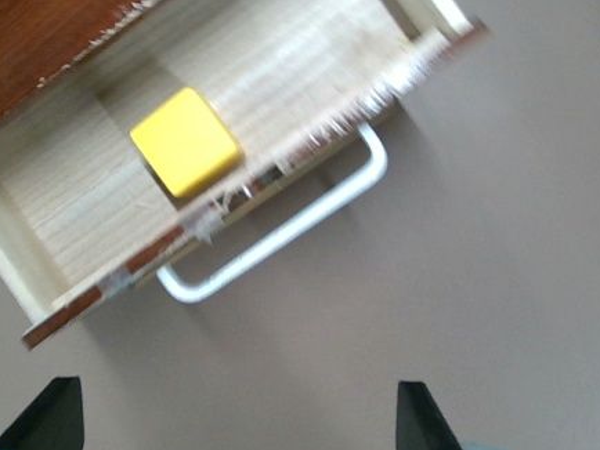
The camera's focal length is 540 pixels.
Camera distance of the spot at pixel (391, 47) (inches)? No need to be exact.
14 in
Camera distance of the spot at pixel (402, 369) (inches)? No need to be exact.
19 in
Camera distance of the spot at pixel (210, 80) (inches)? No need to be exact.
14 in
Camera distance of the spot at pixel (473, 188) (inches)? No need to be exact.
19 in
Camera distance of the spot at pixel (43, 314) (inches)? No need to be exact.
13 in
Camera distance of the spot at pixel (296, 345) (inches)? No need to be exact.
19 in
